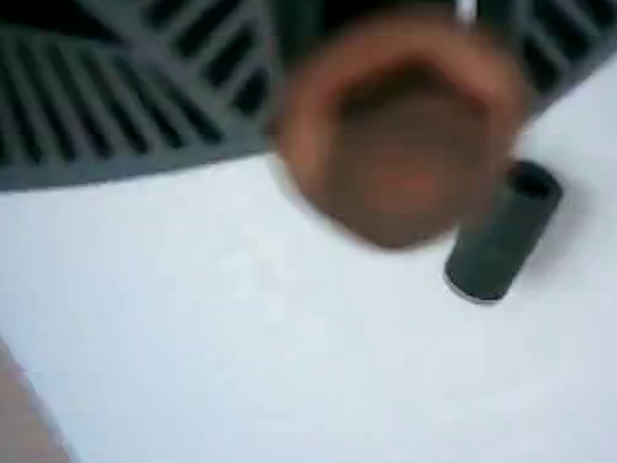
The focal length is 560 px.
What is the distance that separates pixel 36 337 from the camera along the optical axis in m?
0.226

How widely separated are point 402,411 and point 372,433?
0.023 metres

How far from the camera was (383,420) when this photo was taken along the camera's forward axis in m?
0.283

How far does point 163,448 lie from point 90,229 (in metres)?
0.103

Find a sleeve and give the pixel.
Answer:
[504,247]

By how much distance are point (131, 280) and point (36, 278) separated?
0.040 m

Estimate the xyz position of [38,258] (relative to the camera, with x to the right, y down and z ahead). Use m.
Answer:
(-0.118, 0.012, 0.239)

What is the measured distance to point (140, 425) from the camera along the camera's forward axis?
23.1 cm

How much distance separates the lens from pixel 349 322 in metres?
0.297

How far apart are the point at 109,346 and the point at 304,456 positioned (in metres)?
0.102

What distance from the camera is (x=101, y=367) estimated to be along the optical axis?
0.763 ft

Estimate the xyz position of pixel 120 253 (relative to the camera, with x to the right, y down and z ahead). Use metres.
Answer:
(-0.087, 0.010, 0.256)

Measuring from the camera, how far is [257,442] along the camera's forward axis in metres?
0.250

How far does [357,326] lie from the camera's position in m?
0.298

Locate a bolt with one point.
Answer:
(402, 156)

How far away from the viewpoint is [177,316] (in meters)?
0.256
